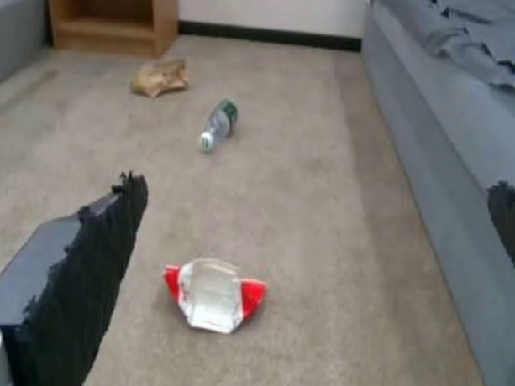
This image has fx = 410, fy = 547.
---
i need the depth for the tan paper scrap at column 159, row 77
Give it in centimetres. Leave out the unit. 130.3
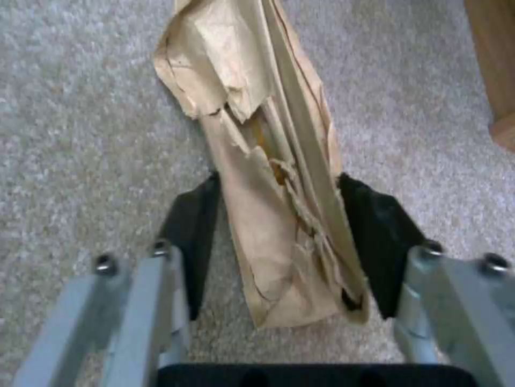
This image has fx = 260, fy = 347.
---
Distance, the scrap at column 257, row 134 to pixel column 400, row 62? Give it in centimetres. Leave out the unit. 18.0
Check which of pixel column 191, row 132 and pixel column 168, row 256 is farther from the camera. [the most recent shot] pixel column 191, row 132
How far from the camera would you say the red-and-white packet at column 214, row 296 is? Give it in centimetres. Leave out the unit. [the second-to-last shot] 61.8
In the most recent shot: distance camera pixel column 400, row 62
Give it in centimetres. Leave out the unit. 23.7
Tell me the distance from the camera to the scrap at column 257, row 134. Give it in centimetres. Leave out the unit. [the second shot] 13.5
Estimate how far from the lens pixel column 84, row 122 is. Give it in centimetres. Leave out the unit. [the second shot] 11.6
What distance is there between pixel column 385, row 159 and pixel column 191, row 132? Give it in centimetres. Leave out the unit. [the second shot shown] 14.5
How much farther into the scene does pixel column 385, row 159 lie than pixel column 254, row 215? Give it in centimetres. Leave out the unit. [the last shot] 6.6
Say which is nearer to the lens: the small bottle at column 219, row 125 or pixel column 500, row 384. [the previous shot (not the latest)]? pixel column 500, row 384
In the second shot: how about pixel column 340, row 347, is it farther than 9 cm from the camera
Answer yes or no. Yes.
